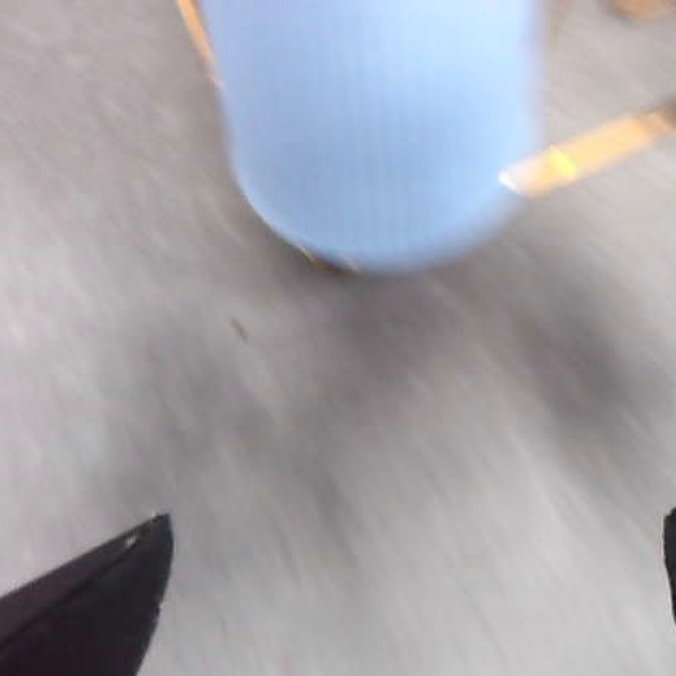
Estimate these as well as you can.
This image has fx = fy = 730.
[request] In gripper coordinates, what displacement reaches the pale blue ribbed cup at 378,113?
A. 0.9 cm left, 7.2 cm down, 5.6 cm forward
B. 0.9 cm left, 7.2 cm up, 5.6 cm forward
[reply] B
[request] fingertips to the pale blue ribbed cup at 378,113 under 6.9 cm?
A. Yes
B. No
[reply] B
